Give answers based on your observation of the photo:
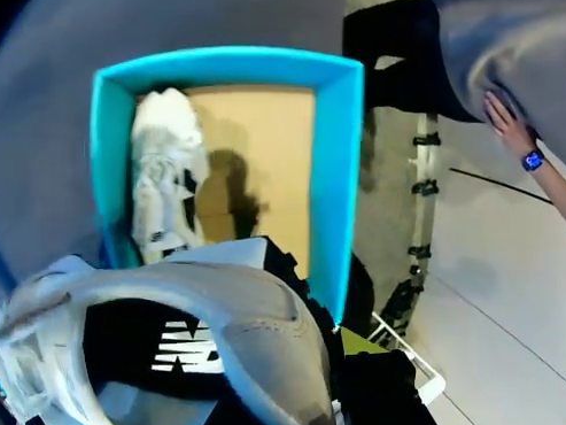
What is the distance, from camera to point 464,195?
1155 mm

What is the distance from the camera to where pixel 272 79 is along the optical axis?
1.041 ft

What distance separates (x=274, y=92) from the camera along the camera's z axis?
351 mm

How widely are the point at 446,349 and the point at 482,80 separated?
1.862m

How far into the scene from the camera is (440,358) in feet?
4.432

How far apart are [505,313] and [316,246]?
1.359m

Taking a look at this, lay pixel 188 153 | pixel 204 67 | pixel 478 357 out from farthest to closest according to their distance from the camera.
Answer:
pixel 478 357, pixel 188 153, pixel 204 67

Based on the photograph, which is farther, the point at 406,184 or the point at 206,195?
the point at 406,184

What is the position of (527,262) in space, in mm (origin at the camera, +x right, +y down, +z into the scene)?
(1211, 211, 721)

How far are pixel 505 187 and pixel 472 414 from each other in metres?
1.622

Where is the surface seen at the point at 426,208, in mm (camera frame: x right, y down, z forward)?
(1005, -50, 1496)

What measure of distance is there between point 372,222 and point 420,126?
2.367 ft

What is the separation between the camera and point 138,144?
0.265 m

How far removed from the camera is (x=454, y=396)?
42.45 inches

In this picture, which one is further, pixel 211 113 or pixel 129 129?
pixel 211 113

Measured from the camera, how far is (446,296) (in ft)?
4.517

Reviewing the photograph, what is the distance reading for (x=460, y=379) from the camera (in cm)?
107.2

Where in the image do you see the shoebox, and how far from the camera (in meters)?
[334, 175], 0.323 meters
